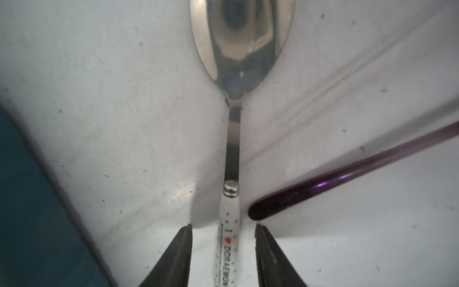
(1) Estimate how much forward motion is left before the fingertips come level with the spoon at pixel column 235, row 60.
Solution: 0.010 m
(2) Could you tell me the side and height adjustment to line the gripper up with the spoon at pixel column 235, row 60?
Solution: 0.004 m right, 0.087 m up
